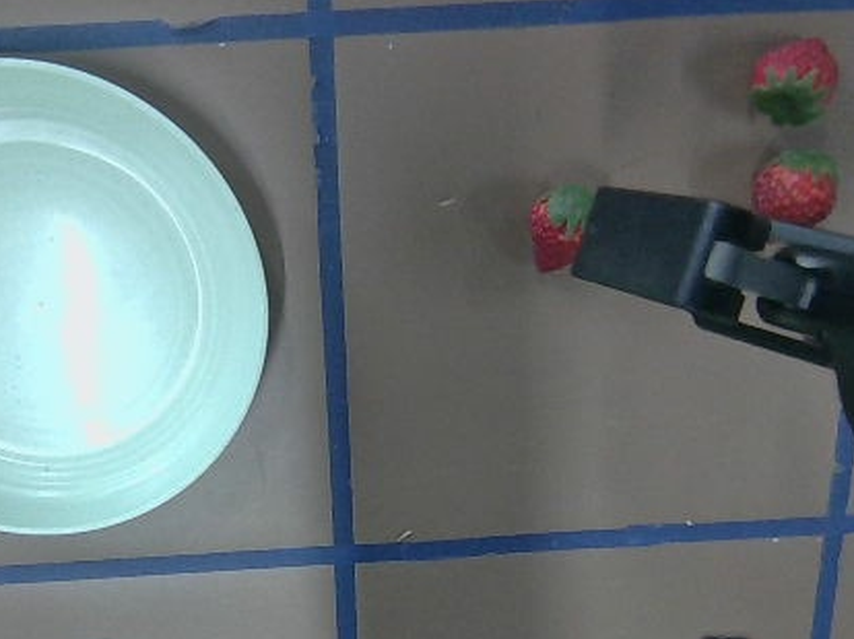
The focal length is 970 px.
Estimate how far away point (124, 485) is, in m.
0.429
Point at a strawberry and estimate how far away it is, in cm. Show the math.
Position in the image: (797, 77)
Endpoints: (794, 42), (794, 124)
Size in the image = 124 − 42 = 82 px
True size ≈ 3.1 cm
Distance = focal length × true size ÷ size in the image = 970 × 3.1 ÷ 82 = 36.7 cm
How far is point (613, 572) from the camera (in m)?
0.471
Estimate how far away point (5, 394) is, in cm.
42.6
